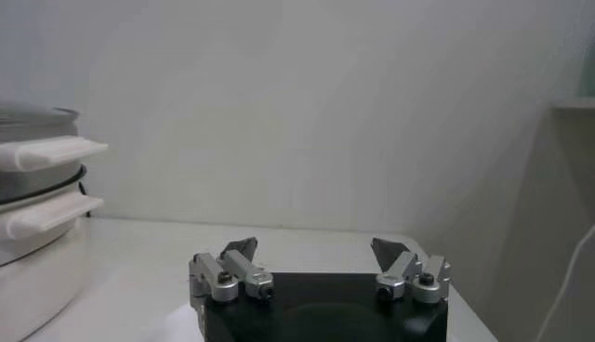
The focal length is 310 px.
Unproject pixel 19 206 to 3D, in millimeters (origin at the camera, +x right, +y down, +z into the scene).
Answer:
(-254, 31, 272)

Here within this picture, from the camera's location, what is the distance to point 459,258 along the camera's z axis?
62.9 cm

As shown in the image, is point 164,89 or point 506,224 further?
point 506,224

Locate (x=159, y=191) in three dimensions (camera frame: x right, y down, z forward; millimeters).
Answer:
(-277, 38, 593)

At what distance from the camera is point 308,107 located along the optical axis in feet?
1.820

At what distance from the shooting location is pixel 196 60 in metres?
0.541

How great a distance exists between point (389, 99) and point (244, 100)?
262 mm

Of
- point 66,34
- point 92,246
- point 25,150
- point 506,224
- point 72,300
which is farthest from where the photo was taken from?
point 506,224

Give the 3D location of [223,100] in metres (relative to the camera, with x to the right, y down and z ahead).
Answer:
(-0.141, -0.130, 0.554)

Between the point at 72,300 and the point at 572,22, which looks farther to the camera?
the point at 572,22

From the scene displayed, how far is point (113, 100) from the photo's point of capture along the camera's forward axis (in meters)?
0.559

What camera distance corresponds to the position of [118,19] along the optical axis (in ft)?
1.740

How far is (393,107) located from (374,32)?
0.133 meters

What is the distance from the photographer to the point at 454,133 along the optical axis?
566 mm

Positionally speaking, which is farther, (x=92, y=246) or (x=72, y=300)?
(x=92, y=246)

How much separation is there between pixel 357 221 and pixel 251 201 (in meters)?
0.214

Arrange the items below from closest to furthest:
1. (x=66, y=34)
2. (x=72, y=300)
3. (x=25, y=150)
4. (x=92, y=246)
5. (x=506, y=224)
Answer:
(x=25, y=150) → (x=72, y=300) → (x=92, y=246) → (x=66, y=34) → (x=506, y=224)

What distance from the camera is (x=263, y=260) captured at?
48.6 centimetres

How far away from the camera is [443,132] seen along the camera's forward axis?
1.854ft

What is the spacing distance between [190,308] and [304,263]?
0.650 feet

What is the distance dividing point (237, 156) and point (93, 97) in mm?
287

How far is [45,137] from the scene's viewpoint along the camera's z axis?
29.2cm

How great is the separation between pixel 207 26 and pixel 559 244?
0.809 meters
